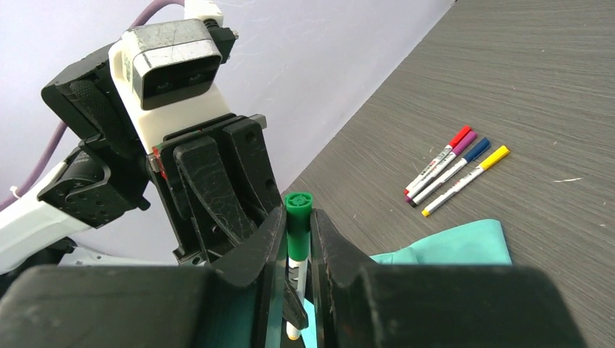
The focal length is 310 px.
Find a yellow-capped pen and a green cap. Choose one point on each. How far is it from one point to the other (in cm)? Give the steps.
Yellow-capped pen: pixel (502, 151), depth ~ 41.1 cm
Green cap: pixel (297, 201), depth ~ 13.9 cm
Gap across the image ~ 26.9 cm
Depth gap = 41.1 - 13.9 = 27.2 cm
Total distance = sqrt(gap across the image**2 + depth gap**2) = sqrt(26.9**2 + 27.2**2) = 38.3 cm
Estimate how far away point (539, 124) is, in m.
0.407
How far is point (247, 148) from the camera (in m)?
0.188
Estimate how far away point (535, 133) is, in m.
0.405
